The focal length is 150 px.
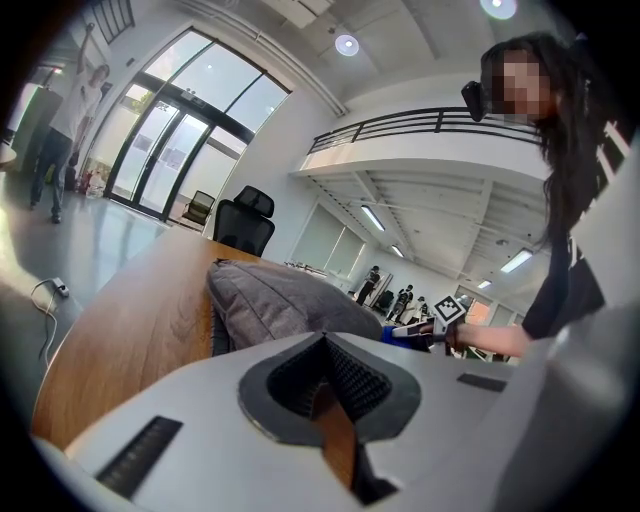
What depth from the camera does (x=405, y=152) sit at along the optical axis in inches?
59.54

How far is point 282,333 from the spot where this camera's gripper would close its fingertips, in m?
0.085

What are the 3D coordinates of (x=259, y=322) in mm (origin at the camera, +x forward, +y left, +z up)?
(178, 82, -85)

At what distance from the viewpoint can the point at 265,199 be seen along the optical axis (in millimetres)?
1224

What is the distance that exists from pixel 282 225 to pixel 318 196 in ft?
4.469

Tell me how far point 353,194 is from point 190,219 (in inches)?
148.65

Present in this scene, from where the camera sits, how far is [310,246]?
4639mm

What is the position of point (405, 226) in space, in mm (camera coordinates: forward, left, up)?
(3720, -2218, 812)

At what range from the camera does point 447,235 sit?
2.854 meters

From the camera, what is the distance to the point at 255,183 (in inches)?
124.36

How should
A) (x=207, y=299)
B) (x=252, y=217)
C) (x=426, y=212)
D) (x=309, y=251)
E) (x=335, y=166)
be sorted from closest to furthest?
(x=207, y=299), (x=252, y=217), (x=335, y=166), (x=426, y=212), (x=309, y=251)

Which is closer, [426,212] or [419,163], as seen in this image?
[419,163]

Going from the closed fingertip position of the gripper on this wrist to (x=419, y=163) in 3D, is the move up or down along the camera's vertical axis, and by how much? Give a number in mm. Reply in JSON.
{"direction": "up", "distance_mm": 1146}

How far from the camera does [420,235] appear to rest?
144.61 inches

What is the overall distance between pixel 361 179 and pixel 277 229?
2.409 meters

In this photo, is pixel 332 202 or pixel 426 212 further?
pixel 332 202

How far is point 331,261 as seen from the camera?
504.7cm

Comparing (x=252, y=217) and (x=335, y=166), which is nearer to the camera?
(x=252, y=217)

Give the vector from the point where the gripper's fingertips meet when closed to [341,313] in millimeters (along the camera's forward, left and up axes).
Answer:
(125, -22, -39)

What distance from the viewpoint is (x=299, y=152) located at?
3449mm

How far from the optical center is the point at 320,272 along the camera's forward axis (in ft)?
15.323

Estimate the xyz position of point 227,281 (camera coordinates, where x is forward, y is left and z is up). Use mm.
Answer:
(247, 174, -45)

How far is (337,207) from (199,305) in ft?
15.649

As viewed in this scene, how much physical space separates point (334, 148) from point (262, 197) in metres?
2.197

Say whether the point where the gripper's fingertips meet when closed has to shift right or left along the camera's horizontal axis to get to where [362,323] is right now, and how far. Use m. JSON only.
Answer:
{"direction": "right", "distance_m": 0.065}

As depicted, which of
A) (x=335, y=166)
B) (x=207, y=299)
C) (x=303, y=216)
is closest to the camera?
(x=207, y=299)

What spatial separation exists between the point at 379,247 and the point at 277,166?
4540mm
